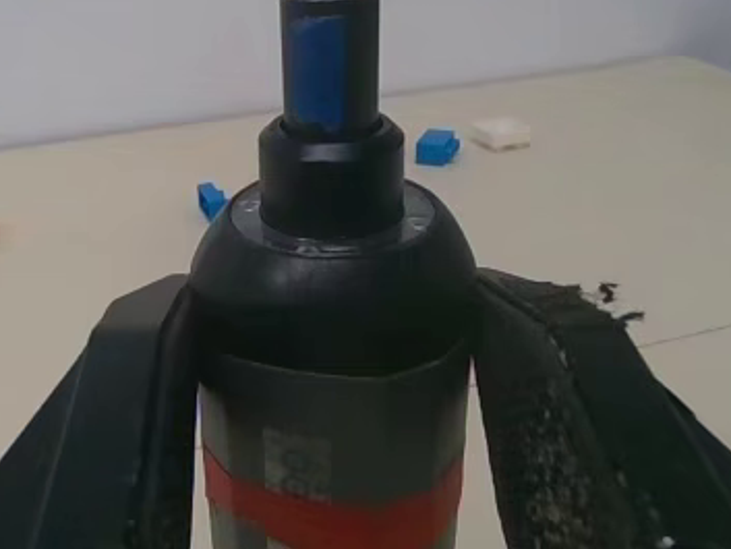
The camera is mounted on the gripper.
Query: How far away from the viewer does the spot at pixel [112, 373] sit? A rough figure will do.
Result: Somewhere near 0.07 m.
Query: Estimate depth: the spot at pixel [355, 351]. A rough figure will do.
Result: 0.09 m, roughly.
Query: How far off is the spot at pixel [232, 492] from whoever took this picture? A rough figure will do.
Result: Somewhere near 0.10 m.
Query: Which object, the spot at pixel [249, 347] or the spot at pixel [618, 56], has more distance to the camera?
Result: The farther one is the spot at pixel [618, 56].
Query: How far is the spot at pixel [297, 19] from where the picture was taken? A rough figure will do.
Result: About 0.08 m from the camera.
